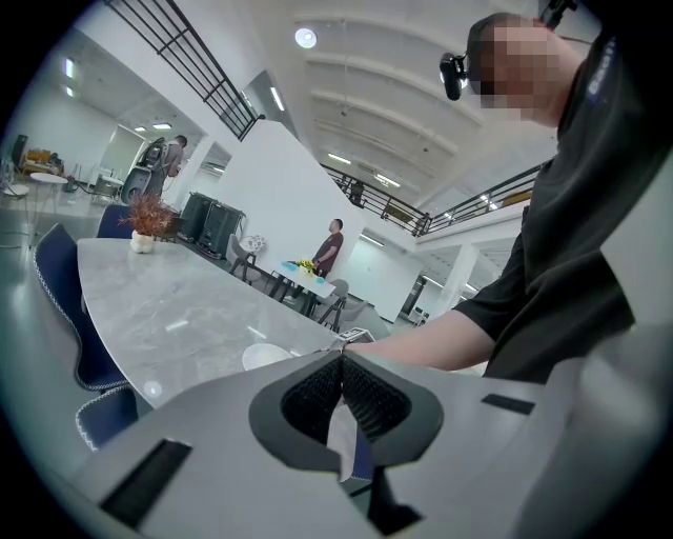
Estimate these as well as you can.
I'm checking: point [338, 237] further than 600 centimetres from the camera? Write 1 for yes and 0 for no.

0

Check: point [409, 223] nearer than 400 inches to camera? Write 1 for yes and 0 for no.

1

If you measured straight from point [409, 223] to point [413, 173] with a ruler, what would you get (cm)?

About 256.9 centimetres.

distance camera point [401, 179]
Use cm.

About 594.8 centimetres.

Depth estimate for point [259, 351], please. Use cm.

About 40.0 centimetres.

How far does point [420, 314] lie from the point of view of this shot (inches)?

About 190.3 inches.

